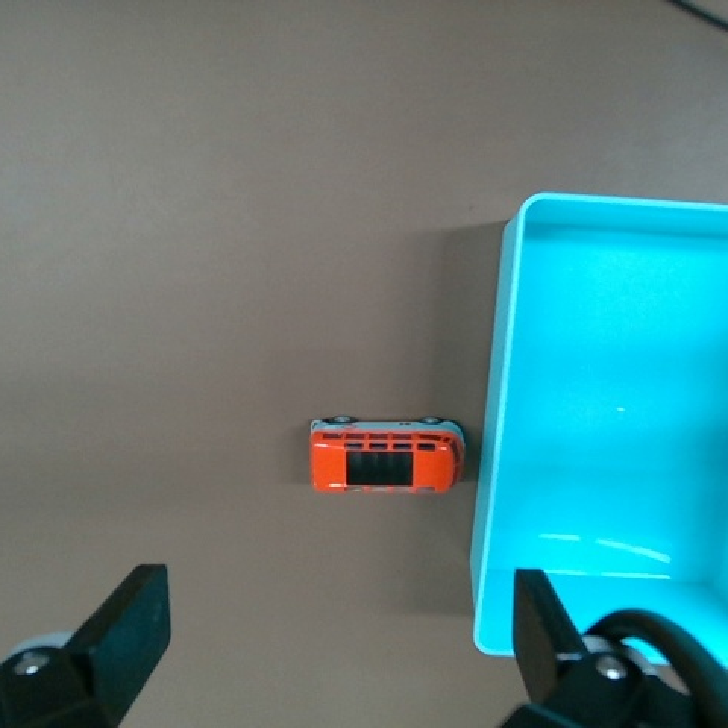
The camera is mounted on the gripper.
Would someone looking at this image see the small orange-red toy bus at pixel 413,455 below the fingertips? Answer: No.
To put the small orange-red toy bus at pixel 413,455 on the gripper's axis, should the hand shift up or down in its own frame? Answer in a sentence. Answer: Go down.
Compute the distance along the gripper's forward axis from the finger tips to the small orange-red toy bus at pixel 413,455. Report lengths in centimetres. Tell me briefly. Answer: Roughly 26.9 centimeters ahead of the tips.
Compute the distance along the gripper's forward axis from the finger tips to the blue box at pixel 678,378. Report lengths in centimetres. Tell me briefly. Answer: Roughly 31.3 centimeters ahead of the tips.
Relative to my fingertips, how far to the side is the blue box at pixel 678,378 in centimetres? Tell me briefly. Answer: Something like 25.3 centimeters right.
